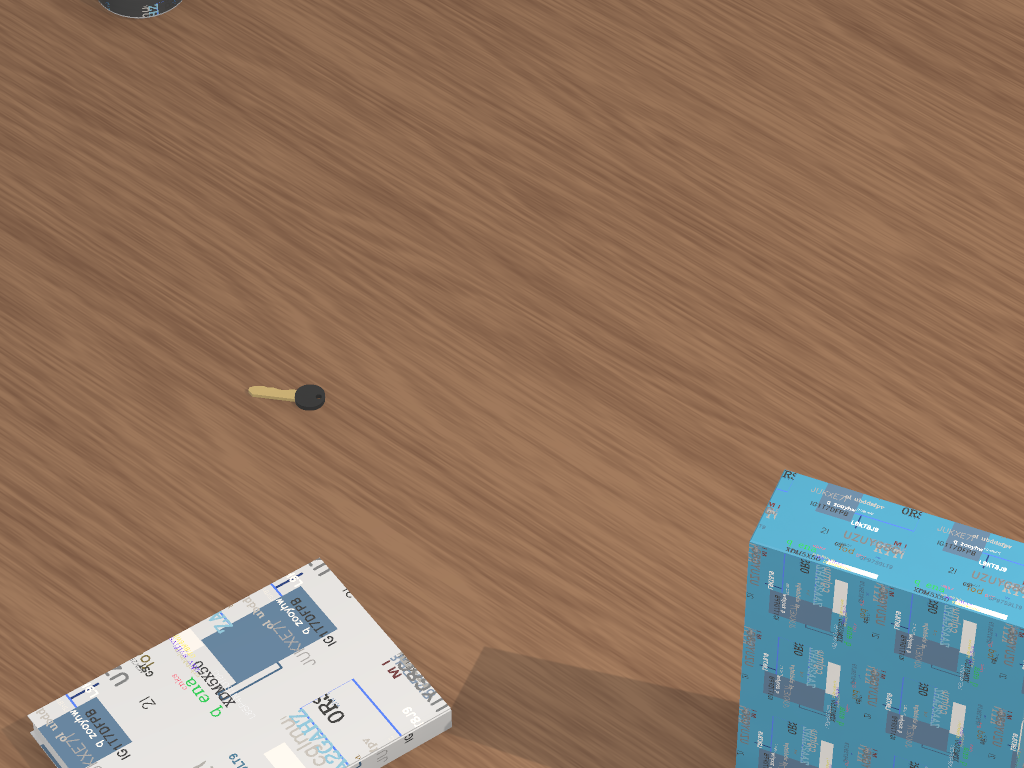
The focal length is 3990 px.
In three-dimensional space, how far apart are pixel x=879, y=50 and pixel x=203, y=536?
0.62 meters.
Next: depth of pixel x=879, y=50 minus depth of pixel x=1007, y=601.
0.60 meters.
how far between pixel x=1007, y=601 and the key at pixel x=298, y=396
0.57 meters.
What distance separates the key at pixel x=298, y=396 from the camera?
2.53 meters.
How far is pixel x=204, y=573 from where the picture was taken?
2.44 meters.
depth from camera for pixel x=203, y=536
2.46 meters.
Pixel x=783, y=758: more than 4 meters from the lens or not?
No.
